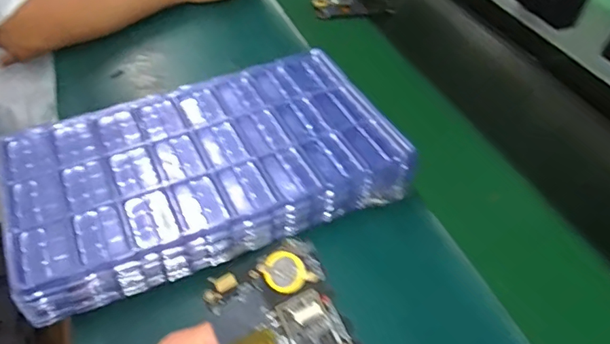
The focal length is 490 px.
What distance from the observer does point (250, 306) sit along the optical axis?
25.3cm

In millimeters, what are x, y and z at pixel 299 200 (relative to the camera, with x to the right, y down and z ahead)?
(-6, 26, 462)

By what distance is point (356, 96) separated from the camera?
22.31 inches

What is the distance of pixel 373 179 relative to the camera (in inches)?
19.43

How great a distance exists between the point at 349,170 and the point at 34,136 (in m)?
0.334

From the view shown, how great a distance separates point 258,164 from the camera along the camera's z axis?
1.607 ft

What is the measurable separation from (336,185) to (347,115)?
0.343 feet

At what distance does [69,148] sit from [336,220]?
0.290m

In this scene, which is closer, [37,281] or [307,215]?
[37,281]

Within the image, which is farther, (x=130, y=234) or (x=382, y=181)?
(x=382, y=181)

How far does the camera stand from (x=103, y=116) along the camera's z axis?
0.520 metres

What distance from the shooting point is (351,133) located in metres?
0.532

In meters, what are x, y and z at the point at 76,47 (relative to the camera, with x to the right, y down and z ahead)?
(-0.340, -0.185, 0.698)

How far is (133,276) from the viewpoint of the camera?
411mm

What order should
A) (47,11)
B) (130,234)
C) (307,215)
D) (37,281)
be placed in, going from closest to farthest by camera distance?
(37,281)
(130,234)
(307,215)
(47,11)

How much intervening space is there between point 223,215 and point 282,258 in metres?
0.197

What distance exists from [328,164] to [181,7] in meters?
0.441

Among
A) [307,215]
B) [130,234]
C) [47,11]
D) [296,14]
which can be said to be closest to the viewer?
[130,234]

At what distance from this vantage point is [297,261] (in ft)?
0.822

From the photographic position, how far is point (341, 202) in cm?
48.6

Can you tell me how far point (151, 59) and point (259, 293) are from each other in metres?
0.558

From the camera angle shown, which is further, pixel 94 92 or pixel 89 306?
pixel 94 92

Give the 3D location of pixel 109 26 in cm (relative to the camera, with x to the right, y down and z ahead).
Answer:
(-30.3, -22.5, 73.1)
